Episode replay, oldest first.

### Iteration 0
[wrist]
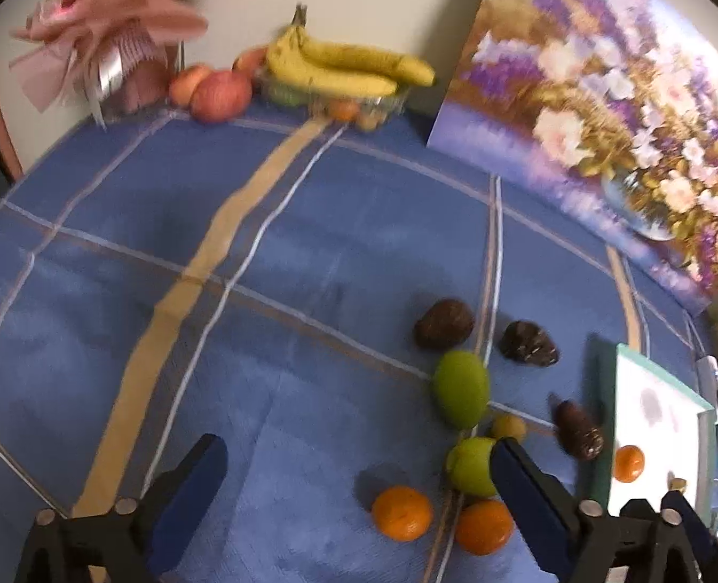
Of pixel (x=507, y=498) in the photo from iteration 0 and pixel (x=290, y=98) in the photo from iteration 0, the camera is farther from pixel (x=290, y=98) in the photo from iteration 0.

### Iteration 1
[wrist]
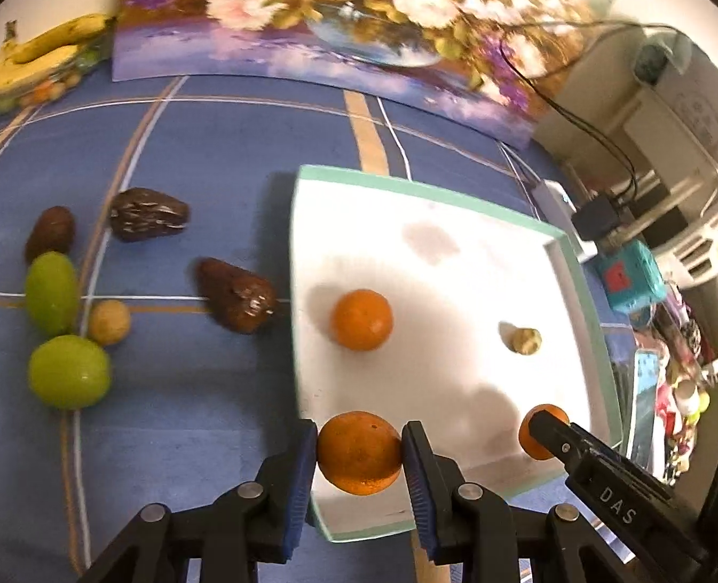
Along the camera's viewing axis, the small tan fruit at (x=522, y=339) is 227 millimeters out.

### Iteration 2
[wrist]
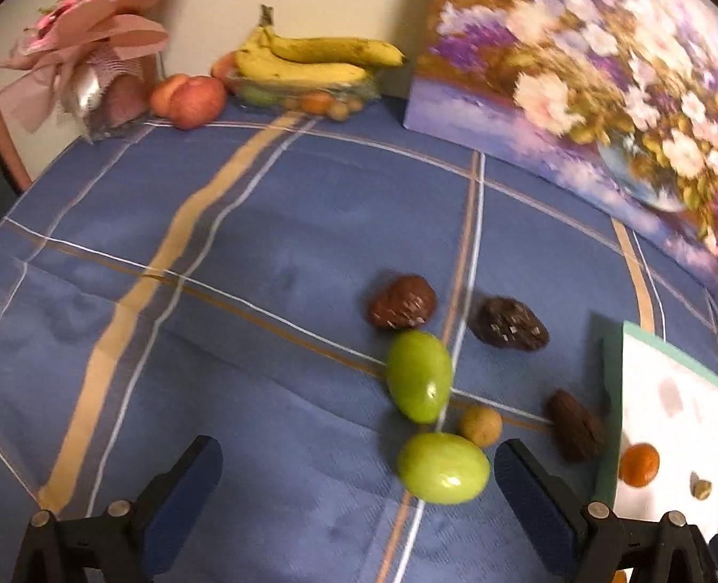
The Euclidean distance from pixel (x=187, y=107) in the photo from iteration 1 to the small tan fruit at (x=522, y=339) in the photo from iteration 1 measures 361 millimeters.
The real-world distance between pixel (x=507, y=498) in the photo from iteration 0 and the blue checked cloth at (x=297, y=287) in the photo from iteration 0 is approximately 195 millimeters.

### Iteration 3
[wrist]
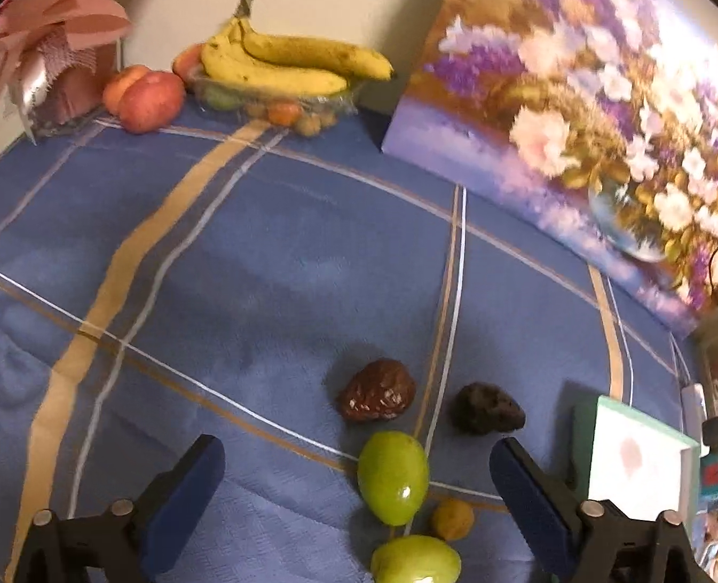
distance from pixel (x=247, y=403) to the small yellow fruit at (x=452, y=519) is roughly 133 millimeters

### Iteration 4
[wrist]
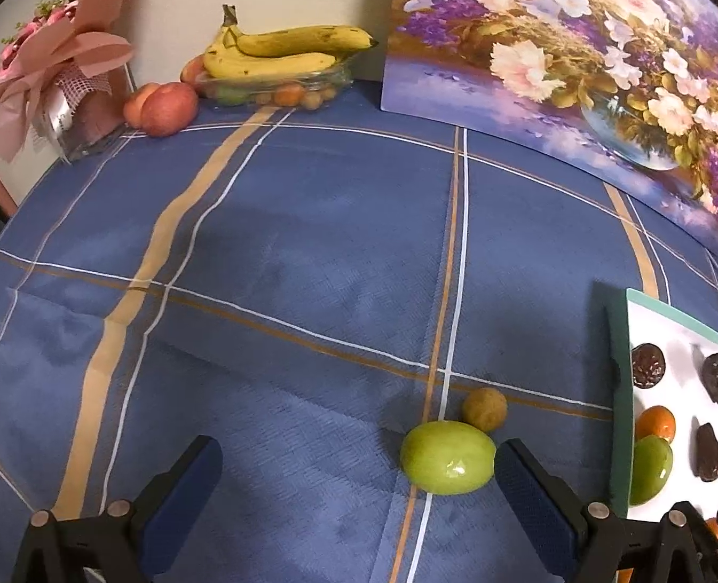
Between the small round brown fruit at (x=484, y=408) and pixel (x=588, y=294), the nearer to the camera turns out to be the small round brown fruit at (x=484, y=408).
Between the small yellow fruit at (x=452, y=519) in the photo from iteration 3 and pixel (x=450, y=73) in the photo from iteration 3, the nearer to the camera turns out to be the small yellow fruit at (x=452, y=519) in the photo from iteration 3.
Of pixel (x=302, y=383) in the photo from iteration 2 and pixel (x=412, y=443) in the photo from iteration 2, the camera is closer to pixel (x=412, y=443) in the photo from iteration 2.
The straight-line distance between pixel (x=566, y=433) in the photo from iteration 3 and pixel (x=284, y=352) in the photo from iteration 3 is 227 millimeters.
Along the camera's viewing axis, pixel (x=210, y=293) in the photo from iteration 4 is 207 millimeters out.
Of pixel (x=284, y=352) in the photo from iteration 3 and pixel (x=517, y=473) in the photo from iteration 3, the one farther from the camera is pixel (x=284, y=352) in the photo from iteration 3.
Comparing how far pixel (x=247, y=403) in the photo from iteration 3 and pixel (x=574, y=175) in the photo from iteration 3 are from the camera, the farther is pixel (x=574, y=175) in the photo from iteration 3.
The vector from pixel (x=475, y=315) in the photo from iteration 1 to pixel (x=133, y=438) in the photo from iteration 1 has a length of 242 millimeters.
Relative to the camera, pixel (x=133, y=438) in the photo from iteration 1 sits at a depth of 129 millimeters.
